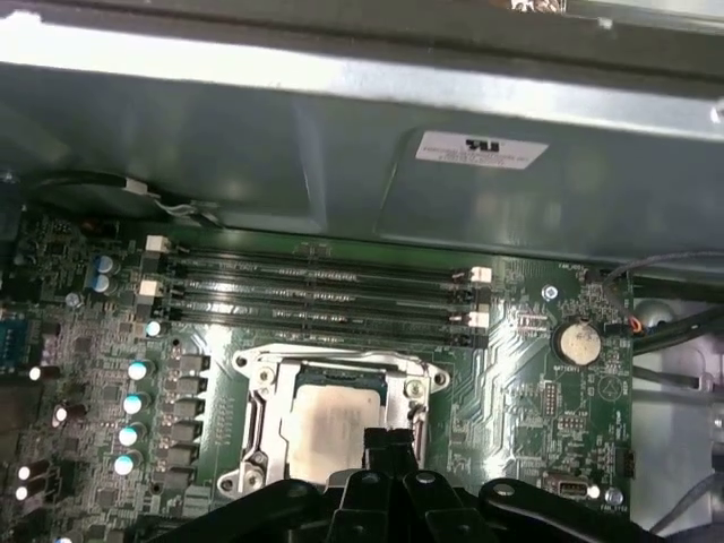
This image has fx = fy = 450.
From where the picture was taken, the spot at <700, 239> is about 0.17 m away.
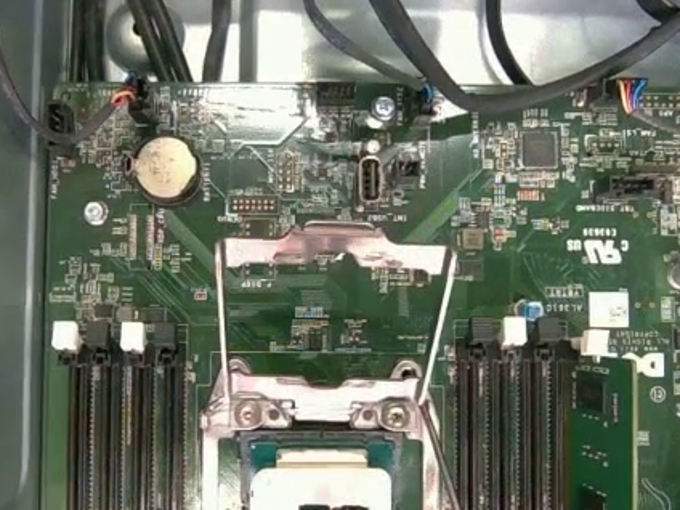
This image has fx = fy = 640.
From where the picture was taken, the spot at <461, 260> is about 0.21 m away.
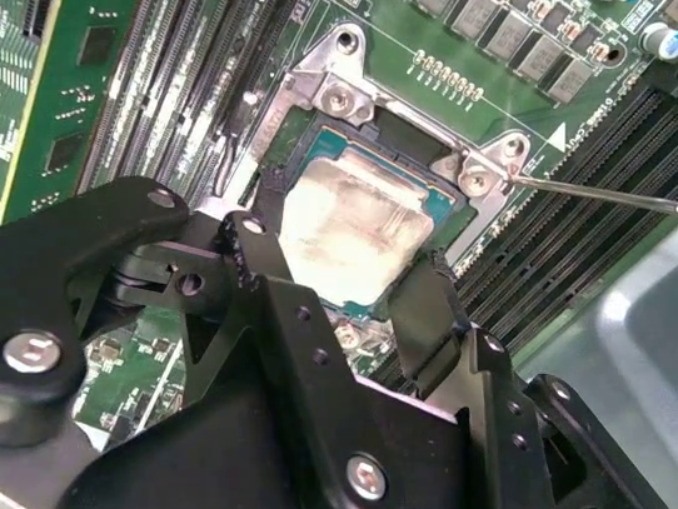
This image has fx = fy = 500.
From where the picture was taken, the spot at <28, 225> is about 0.08 m away.
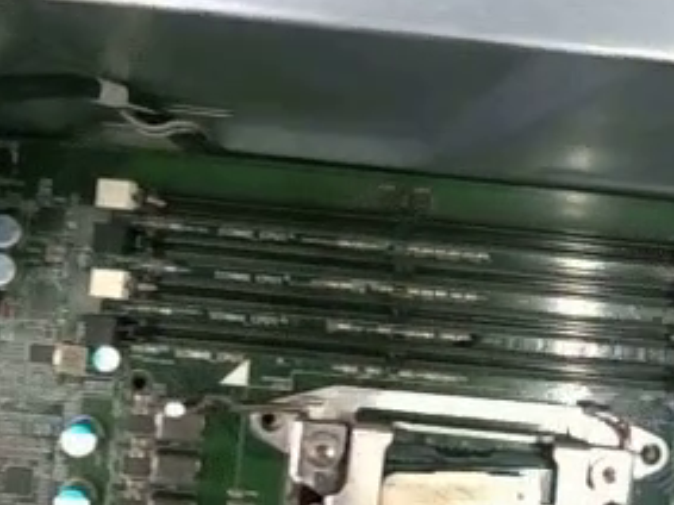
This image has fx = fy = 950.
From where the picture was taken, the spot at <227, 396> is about 0.23 m away.
